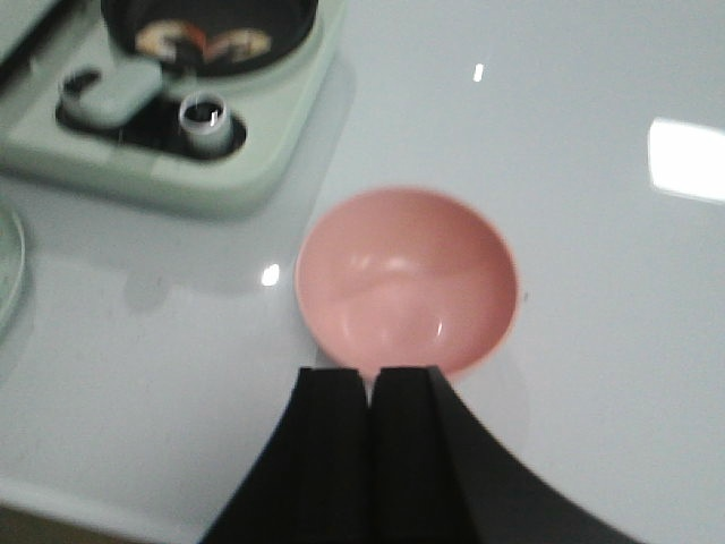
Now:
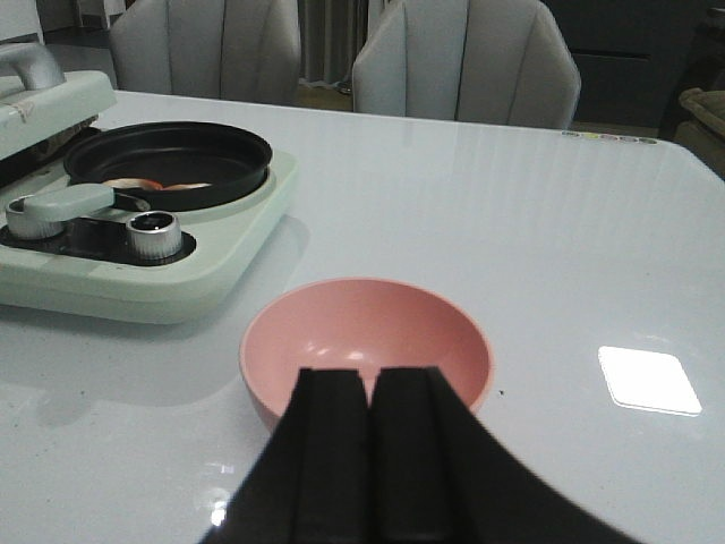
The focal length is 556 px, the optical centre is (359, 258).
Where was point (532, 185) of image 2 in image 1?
[601, 20]
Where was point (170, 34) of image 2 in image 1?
out of view
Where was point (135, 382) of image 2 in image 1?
[200, 271]
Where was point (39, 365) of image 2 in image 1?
[115, 250]
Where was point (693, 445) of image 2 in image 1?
[689, 354]
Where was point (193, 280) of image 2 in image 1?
[244, 187]
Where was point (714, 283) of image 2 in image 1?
out of view
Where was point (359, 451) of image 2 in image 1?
on the gripper
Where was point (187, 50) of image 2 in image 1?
out of view
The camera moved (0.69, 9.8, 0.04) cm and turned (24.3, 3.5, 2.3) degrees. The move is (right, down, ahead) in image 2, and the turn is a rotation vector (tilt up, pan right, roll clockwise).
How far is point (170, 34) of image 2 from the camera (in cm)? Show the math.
Same point in image 1: out of view, so can't triangulate
Estimated depth ≈ 144.0 cm
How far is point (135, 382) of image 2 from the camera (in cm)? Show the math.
Same point in image 1: (200, 271)
Lens distortion: small
Without the rotation = (200, 271) rotated by (-24.3, -3.5, -2.3) degrees = (148, 536)
Parallax in y = 536 − 382 = 154 px
Pixels from centre = 536 − 258 = 278 px
Depth = (focal length × move down − pixels from centre × move ahead) / parallax = (556 × 9.8 − 278 × 0.04) / 154 = (5448.8 − 11.12) / 154 = 5437.68 / 154 = 35.3 cm
